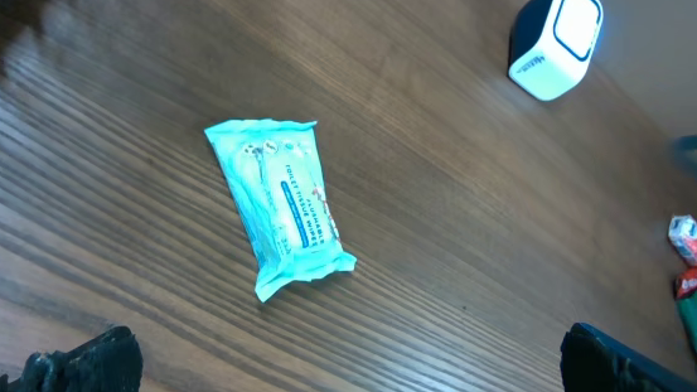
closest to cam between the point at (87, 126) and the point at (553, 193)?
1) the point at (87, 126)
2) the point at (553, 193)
1
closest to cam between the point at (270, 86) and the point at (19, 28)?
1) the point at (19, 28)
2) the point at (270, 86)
1
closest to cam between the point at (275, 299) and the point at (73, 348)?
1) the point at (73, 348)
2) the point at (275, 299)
1
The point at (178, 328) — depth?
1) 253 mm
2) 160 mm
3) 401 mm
1
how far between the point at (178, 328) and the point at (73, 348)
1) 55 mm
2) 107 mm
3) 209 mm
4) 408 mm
1
